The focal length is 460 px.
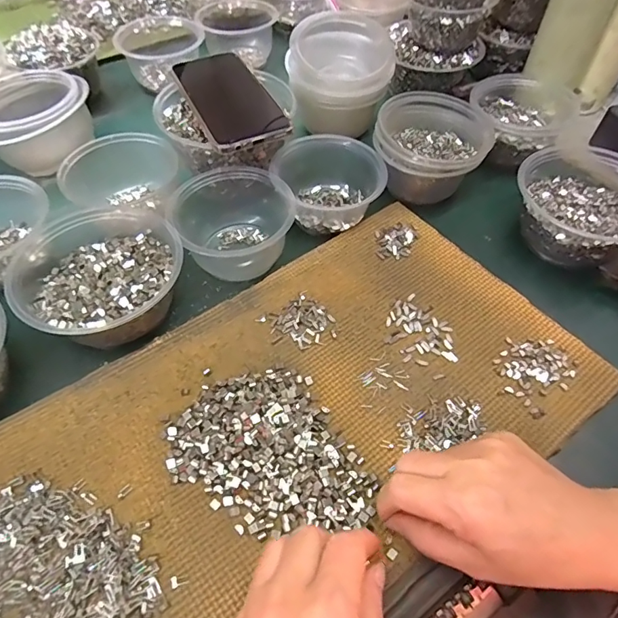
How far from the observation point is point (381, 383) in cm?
36.8

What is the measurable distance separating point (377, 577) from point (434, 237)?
32.0 centimetres

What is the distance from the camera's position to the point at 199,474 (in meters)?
0.319

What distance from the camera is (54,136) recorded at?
50.6cm

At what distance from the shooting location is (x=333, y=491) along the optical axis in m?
0.313

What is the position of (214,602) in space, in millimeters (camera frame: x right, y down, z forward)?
(-57, 178, 278)

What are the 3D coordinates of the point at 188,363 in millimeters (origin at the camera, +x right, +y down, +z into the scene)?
(-101, 46, 383)

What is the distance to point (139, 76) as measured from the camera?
62.7cm

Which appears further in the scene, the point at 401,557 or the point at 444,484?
the point at 401,557

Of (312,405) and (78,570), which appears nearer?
(78,570)

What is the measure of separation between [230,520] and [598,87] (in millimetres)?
643

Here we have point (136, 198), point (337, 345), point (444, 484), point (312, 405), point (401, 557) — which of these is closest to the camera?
point (444, 484)

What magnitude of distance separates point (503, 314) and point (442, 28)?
36.3 centimetres

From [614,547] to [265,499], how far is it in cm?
20.1

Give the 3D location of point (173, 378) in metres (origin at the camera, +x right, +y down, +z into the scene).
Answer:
(-0.110, 0.057, 0.374)

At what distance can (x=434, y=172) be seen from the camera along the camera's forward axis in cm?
45.4

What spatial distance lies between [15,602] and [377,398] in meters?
0.267

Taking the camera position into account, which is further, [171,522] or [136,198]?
[136,198]

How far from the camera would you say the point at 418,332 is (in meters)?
0.396

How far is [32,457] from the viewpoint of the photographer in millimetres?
330

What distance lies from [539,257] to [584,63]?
0.890 ft

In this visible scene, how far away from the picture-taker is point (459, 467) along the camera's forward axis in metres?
0.263

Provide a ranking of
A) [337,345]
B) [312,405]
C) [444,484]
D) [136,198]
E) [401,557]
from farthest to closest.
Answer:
[136,198] > [337,345] > [312,405] > [401,557] > [444,484]
